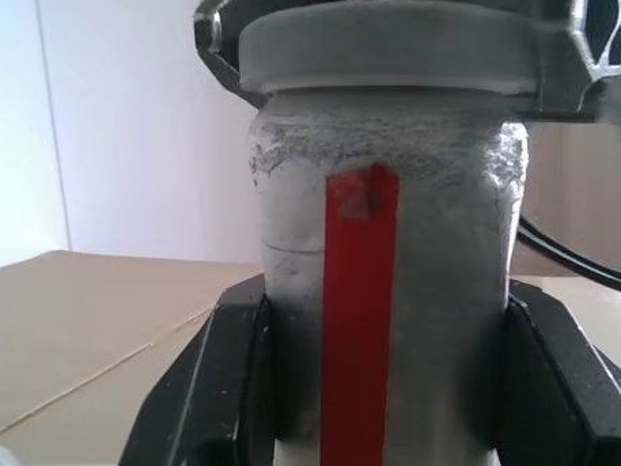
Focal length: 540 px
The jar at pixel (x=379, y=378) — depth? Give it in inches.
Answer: Roughly 2.9 in from the viewpoint.
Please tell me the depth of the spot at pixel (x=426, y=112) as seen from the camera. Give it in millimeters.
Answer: It's about 67 mm away.
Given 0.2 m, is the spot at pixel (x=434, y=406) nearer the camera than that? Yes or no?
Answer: Yes.
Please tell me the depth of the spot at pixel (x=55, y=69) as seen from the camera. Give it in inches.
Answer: About 32.6 in from the camera.
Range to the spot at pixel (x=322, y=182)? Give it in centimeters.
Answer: 7.0 cm.
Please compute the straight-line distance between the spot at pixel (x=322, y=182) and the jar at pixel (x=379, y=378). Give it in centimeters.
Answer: 2.8 cm or so.
